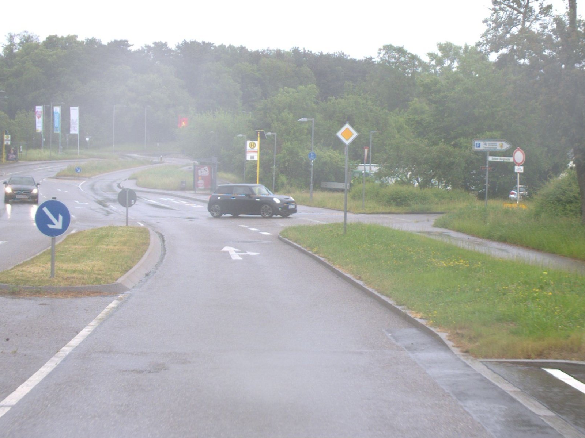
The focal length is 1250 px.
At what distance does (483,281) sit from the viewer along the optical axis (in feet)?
59.7

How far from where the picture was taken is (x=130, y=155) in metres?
19.7

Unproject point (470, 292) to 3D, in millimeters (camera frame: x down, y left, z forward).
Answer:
(962, -2336, 16495)

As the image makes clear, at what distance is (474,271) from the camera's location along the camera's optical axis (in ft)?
64.8

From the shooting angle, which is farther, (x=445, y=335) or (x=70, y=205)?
(x=70, y=205)

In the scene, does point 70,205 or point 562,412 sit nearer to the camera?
point 562,412

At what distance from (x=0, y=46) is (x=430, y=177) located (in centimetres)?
4156

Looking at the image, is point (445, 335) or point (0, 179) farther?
point (0, 179)

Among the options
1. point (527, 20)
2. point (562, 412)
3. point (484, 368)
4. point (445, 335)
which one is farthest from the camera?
point (527, 20)

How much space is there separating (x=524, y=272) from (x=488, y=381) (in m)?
8.28

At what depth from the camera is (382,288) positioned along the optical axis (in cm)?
1888

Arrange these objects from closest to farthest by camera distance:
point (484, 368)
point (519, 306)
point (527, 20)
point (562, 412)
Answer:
point (562, 412) → point (484, 368) → point (519, 306) → point (527, 20)

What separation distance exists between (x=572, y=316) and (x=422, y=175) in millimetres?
47194

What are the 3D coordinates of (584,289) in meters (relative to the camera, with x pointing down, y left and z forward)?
(0.92, -3.77, 16.21)

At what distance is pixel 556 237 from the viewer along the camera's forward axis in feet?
93.7

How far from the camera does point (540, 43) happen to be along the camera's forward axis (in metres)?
31.9

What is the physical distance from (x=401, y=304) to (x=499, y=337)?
14.4ft

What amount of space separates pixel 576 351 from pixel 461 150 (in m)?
49.4

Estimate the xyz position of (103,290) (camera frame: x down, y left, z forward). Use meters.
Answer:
(1.08, 2.88, 19.13)

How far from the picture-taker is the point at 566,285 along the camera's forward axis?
1685 centimetres

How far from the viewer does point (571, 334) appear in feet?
39.1

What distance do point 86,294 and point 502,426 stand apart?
38.5ft

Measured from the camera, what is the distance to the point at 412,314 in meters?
15.2
